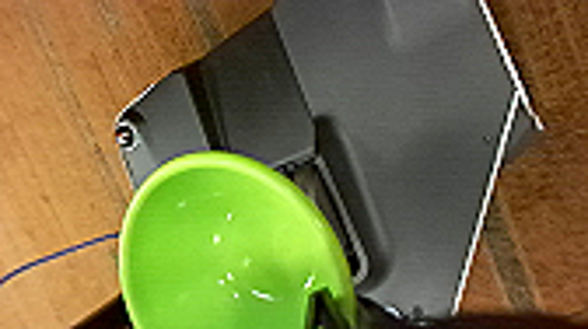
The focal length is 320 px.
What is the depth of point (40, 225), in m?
1.429
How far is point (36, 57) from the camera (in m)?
1.117
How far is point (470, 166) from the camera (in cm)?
36.1
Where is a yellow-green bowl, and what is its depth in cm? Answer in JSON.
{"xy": [232, 246], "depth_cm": 15.8}
